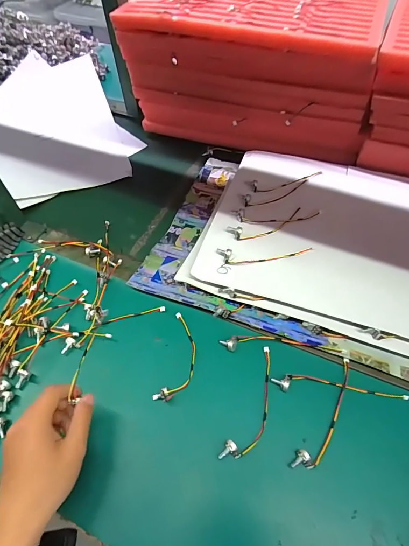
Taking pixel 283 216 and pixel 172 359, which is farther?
pixel 283 216

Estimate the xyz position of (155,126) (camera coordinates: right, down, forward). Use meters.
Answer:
(-0.122, -0.364, 0.798)

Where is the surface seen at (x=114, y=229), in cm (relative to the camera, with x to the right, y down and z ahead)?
(-18.0, -8.7, 64.6)

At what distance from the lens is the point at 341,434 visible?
1.347ft

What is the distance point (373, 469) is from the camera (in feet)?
1.284

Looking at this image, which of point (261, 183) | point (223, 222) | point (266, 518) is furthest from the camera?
point (261, 183)

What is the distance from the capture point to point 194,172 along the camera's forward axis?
2.399ft

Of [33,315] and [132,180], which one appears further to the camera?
[132,180]

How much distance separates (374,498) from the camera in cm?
37.3

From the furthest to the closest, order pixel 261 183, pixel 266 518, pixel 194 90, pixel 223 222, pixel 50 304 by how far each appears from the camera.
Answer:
pixel 194 90, pixel 261 183, pixel 223 222, pixel 50 304, pixel 266 518

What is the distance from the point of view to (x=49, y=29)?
0.956m

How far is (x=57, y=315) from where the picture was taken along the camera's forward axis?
50.8 cm

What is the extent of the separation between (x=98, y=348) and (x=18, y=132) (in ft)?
2.319

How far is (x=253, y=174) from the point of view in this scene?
64.7 cm

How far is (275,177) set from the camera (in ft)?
2.119

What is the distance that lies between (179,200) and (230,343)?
0.345 metres

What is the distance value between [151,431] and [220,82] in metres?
0.651

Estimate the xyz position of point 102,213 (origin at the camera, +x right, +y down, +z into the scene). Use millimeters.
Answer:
(-212, -123, 668)

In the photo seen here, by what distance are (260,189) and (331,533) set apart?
0.522 metres

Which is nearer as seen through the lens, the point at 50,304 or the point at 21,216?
the point at 50,304

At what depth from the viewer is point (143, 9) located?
0.636 meters

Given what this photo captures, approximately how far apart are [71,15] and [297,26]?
2.327 metres

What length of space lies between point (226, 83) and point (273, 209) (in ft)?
0.949
